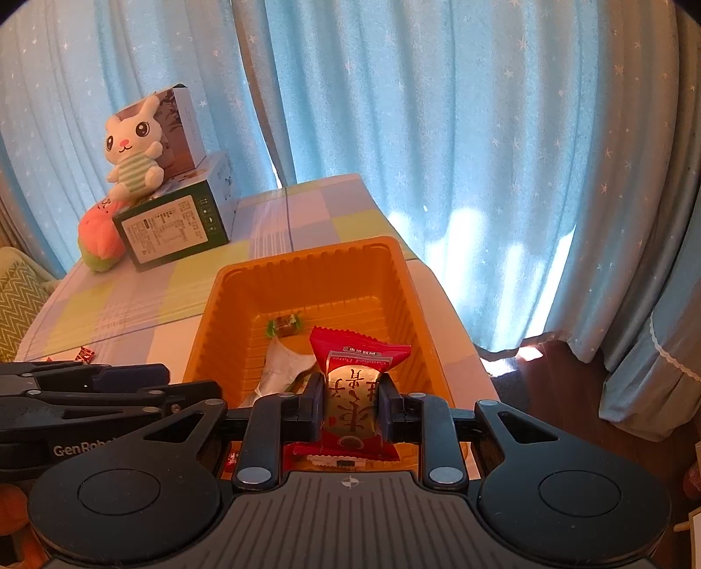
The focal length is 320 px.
The camera is separated from the point at (121, 123) by 43.2 centimeters.
The straight-line distance between the point at (121, 123) and the point at (507, 444) is 69.0 centimeters.
Subtracting the depth of the point at (507, 444) from that of the point at (301, 403) gives 3.5 centimeters.
Measured from the camera, the closer of the point at (316, 107) and the point at (544, 488) is the point at (544, 488).
